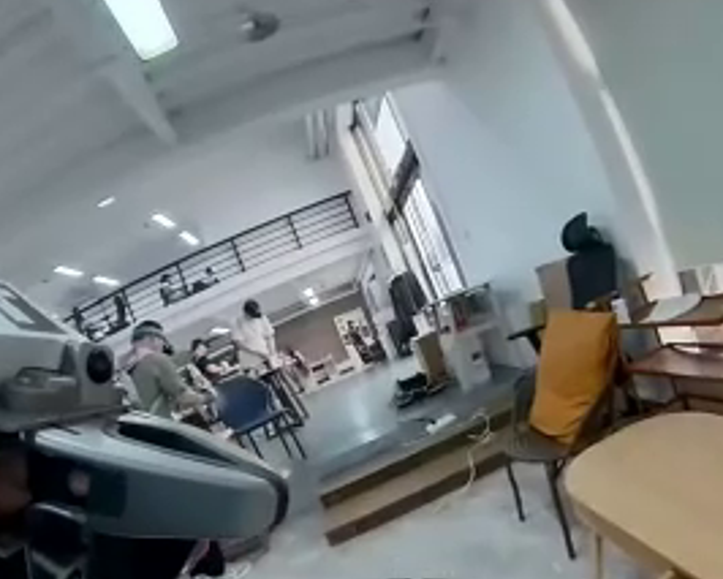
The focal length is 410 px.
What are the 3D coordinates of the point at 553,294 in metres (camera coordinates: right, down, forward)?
(1.265, 0.002, 2.552)

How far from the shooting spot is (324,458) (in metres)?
2.816

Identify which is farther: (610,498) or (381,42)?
(381,42)

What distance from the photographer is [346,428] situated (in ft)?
11.041

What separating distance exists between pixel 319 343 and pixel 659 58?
3.764 meters

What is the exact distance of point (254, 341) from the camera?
405.1 centimetres

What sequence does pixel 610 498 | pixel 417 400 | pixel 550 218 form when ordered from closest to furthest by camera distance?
pixel 610 498 → pixel 550 218 → pixel 417 400

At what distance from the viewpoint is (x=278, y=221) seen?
434.7 cm

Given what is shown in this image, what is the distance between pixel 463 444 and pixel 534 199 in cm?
164.8

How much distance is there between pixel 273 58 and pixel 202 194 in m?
1.966

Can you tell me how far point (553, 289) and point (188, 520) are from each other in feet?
9.006

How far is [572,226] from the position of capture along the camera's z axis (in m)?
2.026

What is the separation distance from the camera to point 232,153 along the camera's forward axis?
169.92 inches

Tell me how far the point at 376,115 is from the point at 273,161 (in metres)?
1.253

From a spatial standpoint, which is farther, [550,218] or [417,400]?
[417,400]

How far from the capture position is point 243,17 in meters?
2.212

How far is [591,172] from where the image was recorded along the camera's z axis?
6.344 feet

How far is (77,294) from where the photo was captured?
417.7cm

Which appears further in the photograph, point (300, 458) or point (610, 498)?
point (300, 458)

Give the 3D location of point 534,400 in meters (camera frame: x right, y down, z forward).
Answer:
(0.728, 0.456, 1.577)

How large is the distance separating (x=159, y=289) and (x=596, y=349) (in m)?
4.162

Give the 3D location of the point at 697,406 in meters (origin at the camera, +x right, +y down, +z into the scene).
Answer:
(1.618, 0.501, 1.522)

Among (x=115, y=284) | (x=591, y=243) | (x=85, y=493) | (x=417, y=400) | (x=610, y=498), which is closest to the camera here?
(x=85, y=493)
